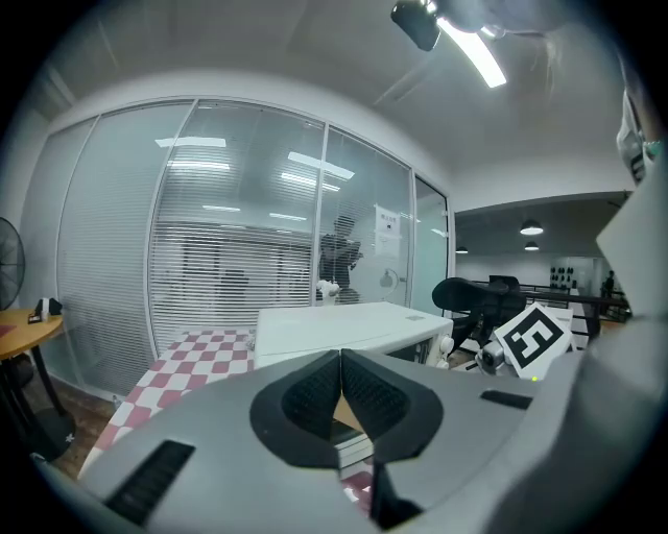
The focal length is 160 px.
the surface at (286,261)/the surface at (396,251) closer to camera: surface at (286,261)
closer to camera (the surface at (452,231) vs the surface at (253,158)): surface at (253,158)
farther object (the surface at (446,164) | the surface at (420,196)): surface at (446,164)
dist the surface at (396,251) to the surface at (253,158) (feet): 5
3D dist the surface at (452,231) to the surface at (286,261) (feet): 8
